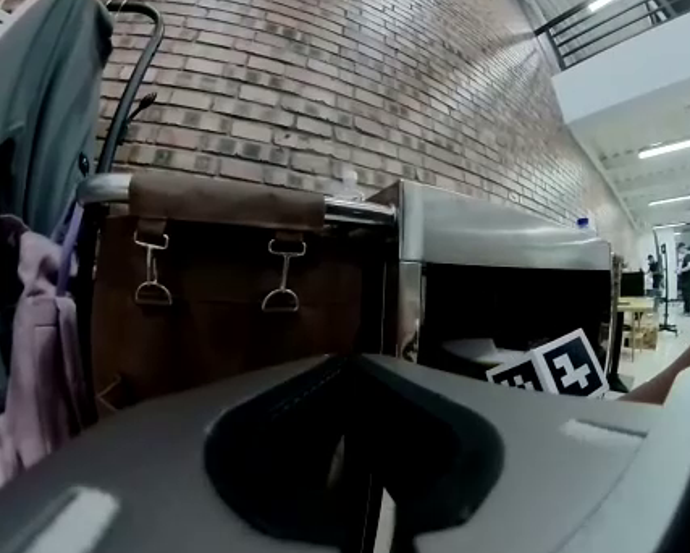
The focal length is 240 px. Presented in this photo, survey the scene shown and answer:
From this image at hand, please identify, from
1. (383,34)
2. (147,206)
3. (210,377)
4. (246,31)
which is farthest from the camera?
(383,34)

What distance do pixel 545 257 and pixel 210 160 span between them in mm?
741

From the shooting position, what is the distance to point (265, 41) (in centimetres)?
54.9

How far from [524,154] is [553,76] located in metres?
2.139

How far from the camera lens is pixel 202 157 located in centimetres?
52.7

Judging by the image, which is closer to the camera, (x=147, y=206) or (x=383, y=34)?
(x=147, y=206)

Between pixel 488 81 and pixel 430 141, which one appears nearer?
pixel 430 141

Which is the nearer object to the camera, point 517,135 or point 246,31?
point 246,31

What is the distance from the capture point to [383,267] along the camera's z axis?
238 mm

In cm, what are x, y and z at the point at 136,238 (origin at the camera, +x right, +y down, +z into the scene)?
(-15.5, -2.3, 14.8)

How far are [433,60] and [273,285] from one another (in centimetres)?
132.8

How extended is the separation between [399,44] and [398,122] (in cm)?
45.2

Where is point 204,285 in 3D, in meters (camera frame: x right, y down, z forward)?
(-0.112, 0.010, 0.182)

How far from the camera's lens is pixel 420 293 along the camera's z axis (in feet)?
0.741

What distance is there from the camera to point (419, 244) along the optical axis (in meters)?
0.222

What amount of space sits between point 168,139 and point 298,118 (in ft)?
1.208

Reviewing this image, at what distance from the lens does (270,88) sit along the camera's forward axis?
577mm

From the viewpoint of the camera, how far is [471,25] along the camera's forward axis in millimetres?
1034

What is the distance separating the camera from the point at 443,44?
89.6cm

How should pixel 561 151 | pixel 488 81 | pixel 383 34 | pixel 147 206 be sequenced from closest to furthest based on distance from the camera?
pixel 147 206 → pixel 383 34 → pixel 488 81 → pixel 561 151

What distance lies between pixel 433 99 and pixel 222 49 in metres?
0.859

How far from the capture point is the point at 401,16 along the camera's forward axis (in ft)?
2.542

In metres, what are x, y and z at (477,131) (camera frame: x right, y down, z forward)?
(0.666, -0.701, 0.982)
